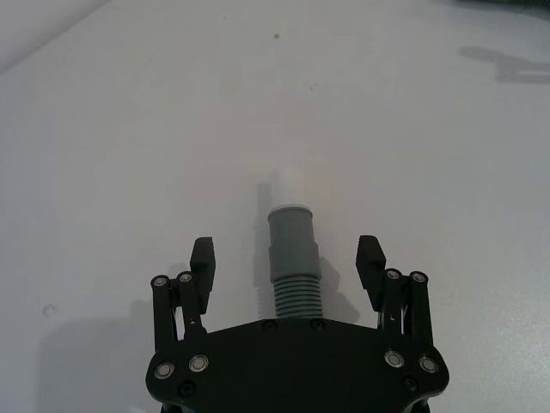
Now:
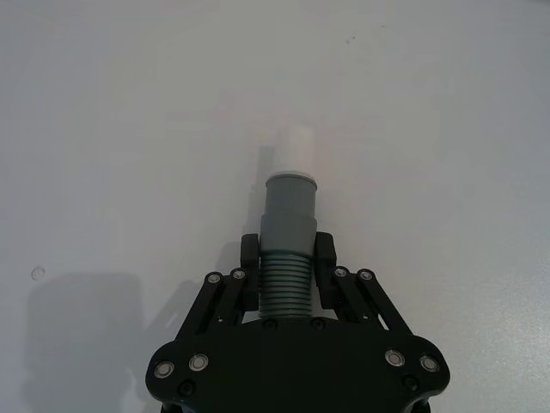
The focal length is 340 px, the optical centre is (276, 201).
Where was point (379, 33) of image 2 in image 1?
[340, 79]
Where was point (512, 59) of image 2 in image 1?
[457, 94]
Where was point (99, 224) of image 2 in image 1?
[100, 266]
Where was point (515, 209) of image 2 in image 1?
[466, 227]
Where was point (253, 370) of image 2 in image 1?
on the gripper
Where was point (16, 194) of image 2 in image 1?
[27, 245]
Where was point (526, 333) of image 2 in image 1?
[481, 337]
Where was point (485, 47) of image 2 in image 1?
[433, 85]
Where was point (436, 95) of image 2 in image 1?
[393, 130]
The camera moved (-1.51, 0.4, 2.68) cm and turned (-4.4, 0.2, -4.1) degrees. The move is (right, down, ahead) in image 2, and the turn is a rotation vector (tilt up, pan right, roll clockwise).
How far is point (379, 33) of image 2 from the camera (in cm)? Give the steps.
Same point in image 1: (340, 79)
Lens distortion: small
Without the rotation = (340, 79) rotated by (4.4, -0.2, 4.1) degrees = (350, 54)
Parallax in x = 350 − 379 = -29 px
Pixels from centre = 350 − 276 = 74 px
Depth = (focal length × move right − pixels from centre × move ahead) ÷ parallax = (340 × (-1.51) − 74 × 2.68) ÷ (-29) = (-513.4 − 198.32) ÷ (-29) = -711.72 ÷ (-29) = 24.5 cm
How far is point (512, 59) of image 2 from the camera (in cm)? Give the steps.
Same point in image 1: (457, 94)
Lens distortion: small
Without the rotation = (457, 94) rotated by (4.4, -0.2, 4.1) degrees = (469, 78)
Parallax in x = 469 − 512 = -43 px
Pixels from centre = 469 − 276 = 193 px
Depth = (focal length × move right − pixels from centre × move ahead) ÷ parallax = (340 × (-1.51) − 193 × 2.68) ÷ (-43) = (-513.4 − 517.24) ÷ (-43) = -1030.64 ÷ (-43) = 24.0 cm
